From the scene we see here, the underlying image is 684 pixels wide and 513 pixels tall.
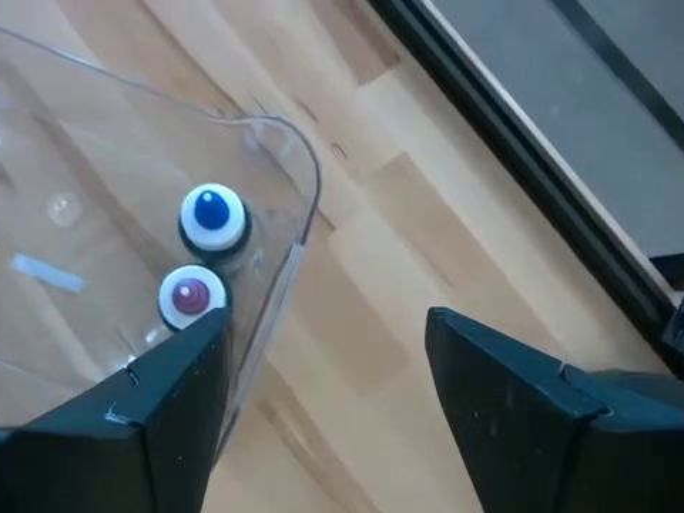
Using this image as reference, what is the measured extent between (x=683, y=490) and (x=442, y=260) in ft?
0.90

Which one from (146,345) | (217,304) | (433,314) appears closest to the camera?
(433,314)

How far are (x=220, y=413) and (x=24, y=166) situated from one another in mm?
264

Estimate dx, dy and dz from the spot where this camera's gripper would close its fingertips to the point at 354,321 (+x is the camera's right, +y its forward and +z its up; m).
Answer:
(0.007, 0.191, -0.023)

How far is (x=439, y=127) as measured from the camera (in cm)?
33.6

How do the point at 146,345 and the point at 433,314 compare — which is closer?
the point at 433,314

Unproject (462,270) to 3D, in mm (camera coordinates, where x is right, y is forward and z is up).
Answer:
(80, 322, -9)

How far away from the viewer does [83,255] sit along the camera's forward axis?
0.27 meters

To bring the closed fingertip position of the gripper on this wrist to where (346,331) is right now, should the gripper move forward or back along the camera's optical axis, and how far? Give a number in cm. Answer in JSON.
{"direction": "forward", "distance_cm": 18.9}

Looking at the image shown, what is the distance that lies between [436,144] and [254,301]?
0.17 m

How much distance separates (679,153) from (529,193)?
1507mm

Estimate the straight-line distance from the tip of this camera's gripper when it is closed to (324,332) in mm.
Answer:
188

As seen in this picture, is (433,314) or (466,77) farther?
(466,77)

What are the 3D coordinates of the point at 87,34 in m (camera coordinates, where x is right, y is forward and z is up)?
(-0.170, 0.292, 0.148)

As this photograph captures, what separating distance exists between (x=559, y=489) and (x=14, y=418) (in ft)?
0.95

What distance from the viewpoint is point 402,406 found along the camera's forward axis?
299 millimetres

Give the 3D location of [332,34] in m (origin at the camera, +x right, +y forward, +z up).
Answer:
(-0.007, 0.330, 0.159)

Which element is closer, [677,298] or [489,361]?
[489,361]

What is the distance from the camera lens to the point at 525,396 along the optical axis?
72 millimetres

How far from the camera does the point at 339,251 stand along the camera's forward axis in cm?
30.6

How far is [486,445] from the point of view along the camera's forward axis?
8.4 cm

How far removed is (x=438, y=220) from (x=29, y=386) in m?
0.28

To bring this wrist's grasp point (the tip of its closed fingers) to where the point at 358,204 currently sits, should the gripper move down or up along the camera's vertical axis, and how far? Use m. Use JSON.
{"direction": "up", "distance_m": 0.053}

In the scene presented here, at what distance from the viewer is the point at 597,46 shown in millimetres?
1517

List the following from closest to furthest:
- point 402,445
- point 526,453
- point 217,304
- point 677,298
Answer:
1. point 526,453
2. point 217,304
3. point 402,445
4. point 677,298

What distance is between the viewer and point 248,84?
31.1 centimetres

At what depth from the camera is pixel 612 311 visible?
0.34 m
